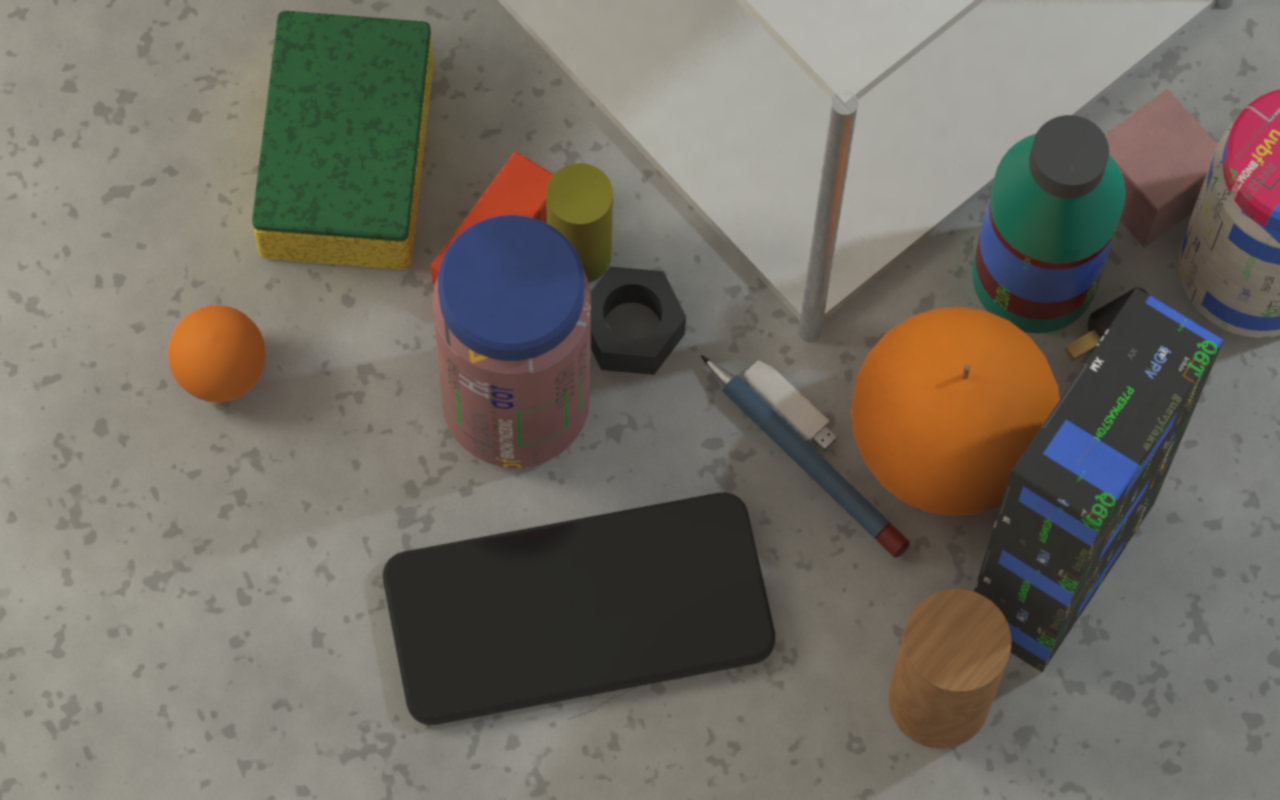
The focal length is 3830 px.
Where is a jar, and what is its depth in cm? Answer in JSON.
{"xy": [513, 341], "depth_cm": 145.1}
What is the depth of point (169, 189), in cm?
161.5
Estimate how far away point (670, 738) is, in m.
1.53
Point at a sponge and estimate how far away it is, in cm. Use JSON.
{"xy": [343, 140], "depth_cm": 158.5}
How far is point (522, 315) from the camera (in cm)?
145.5
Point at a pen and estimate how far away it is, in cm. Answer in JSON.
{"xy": [810, 460], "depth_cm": 156.6}
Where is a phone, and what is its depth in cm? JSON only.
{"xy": [578, 608], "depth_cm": 154.3}
